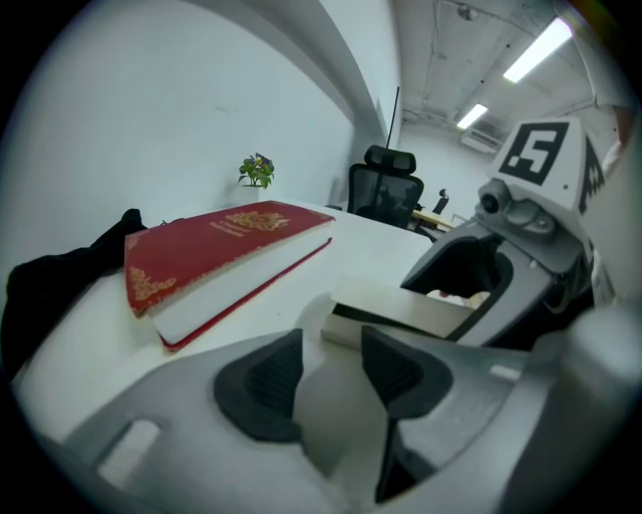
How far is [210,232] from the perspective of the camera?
0.494ft

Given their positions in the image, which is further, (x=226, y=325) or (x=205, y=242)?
(x=205, y=242)

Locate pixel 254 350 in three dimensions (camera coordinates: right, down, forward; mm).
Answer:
(-35, 47, 64)

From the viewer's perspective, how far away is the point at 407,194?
0.88 meters

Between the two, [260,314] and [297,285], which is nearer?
[260,314]

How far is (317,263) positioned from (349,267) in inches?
1.83

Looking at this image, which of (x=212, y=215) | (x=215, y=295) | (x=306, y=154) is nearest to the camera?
(x=215, y=295)

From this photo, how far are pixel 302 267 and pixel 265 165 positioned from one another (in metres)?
0.34

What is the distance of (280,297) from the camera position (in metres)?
0.15

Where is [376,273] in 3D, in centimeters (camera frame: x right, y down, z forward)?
(7.5, 2.6, 21.2)

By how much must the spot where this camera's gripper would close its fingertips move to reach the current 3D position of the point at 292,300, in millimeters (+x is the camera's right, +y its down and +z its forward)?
(-40, -8, 36)

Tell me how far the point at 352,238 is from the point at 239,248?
0.782ft

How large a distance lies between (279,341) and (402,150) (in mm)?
4611

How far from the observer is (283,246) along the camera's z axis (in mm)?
162

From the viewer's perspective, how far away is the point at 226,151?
1.072 feet

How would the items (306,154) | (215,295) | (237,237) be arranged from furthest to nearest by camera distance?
1. (306,154)
2. (237,237)
3. (215,295)

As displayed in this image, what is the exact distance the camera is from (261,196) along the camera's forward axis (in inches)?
15.04

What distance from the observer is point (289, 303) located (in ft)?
0.47

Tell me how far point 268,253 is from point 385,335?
0.12 metres

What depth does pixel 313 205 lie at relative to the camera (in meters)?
0.55

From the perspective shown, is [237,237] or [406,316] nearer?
[406,316]

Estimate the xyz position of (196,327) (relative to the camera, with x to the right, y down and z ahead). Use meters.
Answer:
(-0.101, 0.057, 0.091)

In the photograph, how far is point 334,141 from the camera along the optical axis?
80.7 centimetres

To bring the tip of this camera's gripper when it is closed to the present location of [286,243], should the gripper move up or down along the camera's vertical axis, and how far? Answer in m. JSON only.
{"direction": "up", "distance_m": 0.067}

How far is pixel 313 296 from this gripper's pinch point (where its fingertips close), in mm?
51

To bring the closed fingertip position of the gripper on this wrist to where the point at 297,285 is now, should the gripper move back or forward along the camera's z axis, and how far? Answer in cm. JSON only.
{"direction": "forward", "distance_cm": 5.7}

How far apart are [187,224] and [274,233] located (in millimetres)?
130
